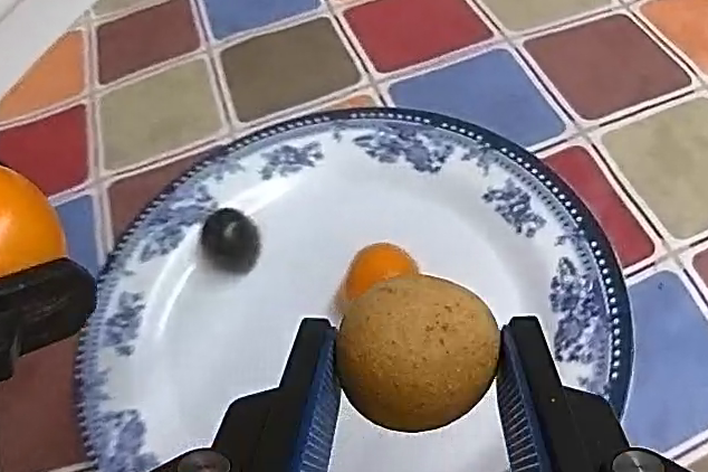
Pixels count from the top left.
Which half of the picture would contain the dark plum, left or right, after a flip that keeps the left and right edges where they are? left
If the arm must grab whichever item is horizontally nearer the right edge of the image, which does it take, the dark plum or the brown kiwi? the brown kiwi
